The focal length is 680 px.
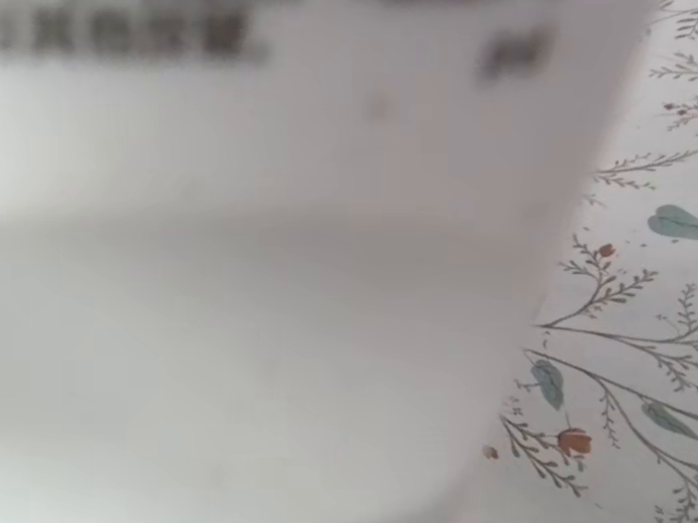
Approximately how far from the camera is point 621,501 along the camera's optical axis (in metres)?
0.29

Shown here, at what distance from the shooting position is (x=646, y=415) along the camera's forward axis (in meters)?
0.32

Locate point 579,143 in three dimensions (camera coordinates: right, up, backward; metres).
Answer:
(0.013, 0.007, -0.050)

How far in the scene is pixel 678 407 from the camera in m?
0.32

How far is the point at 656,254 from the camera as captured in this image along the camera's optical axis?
366mm

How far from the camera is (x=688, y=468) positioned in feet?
0.99

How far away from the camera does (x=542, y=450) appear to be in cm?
30.9

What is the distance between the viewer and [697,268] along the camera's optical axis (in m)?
0.36

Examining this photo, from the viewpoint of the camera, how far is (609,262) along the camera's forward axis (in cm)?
36.7

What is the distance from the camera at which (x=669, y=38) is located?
1.520 ft
